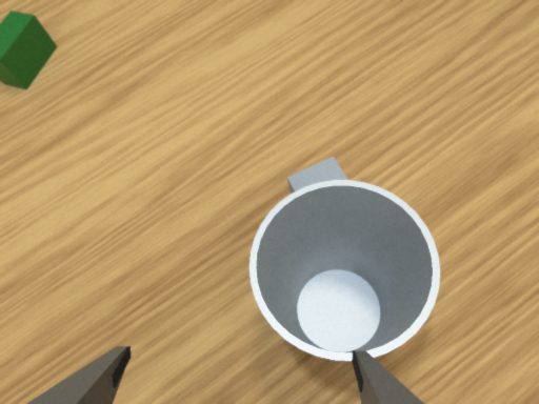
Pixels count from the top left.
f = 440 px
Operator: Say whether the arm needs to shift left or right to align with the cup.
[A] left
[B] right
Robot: B
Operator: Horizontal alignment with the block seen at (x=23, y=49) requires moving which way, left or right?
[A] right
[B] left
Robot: B
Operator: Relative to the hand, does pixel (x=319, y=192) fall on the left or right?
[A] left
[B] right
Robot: B
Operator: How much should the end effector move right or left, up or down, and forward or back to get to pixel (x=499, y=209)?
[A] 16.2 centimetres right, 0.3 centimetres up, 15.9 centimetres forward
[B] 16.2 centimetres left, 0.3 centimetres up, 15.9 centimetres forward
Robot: A
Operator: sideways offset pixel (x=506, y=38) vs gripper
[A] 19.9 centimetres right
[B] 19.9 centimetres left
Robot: A
